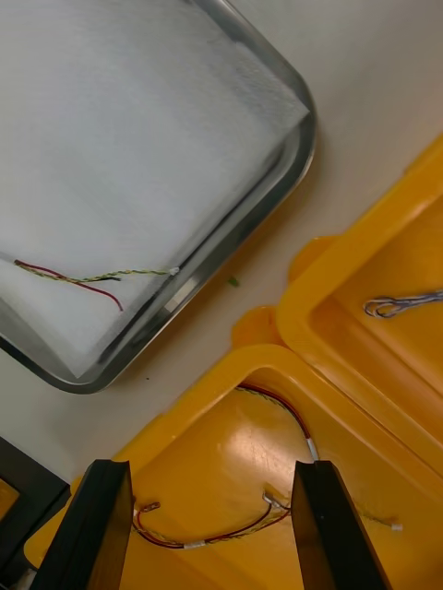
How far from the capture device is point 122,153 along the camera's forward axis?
22.2 centimetres

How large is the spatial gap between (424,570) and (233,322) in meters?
0.288

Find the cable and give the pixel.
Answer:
[81,280]

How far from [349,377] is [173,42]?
0.660 feet

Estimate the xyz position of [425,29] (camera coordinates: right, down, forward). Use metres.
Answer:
(0.105, -0.132, 0.179)

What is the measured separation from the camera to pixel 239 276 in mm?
246

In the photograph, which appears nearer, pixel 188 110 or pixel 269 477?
pixel 188 110

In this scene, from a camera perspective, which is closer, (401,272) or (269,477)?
(401,272)

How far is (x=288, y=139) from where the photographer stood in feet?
0.586

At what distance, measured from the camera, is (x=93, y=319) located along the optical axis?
271mm

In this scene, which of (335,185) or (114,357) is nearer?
(335,185)

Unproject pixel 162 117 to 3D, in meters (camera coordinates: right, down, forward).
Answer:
(-0.029, -0.103, 0.210)

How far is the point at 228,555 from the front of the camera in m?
0.356

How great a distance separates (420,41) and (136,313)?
22.5 centimetres

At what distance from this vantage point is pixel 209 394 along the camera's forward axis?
0.205 m

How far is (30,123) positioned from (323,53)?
0.578 feet

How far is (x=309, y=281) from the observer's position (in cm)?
16.9

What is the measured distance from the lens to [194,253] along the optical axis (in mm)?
230
